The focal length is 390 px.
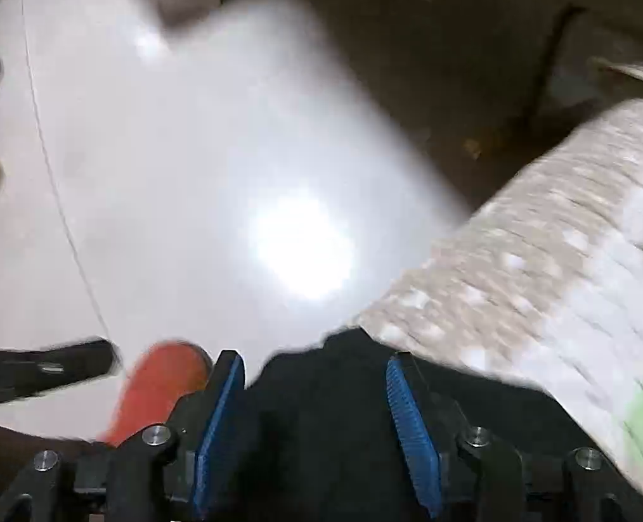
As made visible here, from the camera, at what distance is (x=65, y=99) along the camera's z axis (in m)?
0.729

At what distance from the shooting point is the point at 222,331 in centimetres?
54.3

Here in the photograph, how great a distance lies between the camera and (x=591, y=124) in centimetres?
26.7

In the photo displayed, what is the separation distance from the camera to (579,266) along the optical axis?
18.1cm

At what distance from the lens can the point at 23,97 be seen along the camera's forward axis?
761mm

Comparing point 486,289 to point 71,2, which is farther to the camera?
point 71,2

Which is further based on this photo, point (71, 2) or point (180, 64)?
point (71, 2)

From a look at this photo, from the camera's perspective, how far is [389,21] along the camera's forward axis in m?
0.703

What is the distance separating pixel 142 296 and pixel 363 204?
373mm

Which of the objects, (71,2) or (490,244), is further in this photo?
(71,2)

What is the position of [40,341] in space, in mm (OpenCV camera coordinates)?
(-499, 145, 553)

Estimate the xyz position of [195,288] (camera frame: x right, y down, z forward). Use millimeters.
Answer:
(-189, 42, 565)

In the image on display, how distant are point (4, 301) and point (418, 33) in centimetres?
100.0

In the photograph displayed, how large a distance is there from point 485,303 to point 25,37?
1.508m

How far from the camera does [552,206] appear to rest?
0.698 ft

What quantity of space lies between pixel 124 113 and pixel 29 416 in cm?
62.0

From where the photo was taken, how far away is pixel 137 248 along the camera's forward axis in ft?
1.946

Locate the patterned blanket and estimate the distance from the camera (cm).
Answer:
(605, 267), 17.5 cm
